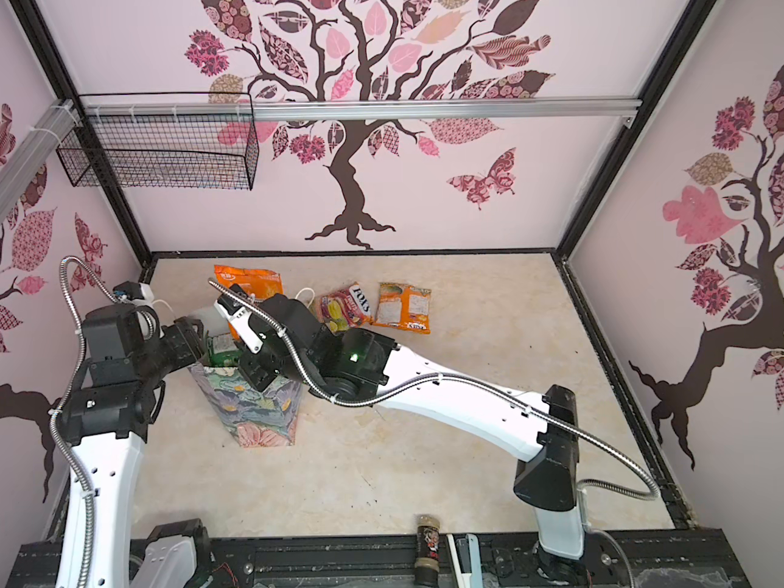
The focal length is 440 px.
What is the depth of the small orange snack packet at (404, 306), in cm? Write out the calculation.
True size ≈ 14.0 cm
Edges: (375, 302), (432, 310)
Apparent size = √((432 − 375)² + (310 − 302)²) = 58 px
Distance from the camera = focal length × true size / apparent size = 440 × 14.0 / 58 = 106.2 cm
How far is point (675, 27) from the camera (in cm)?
83.5
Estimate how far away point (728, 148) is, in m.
0.764
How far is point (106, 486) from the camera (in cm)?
43.4
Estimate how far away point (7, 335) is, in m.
0.748
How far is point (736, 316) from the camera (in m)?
0.753
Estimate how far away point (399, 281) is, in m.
1.169
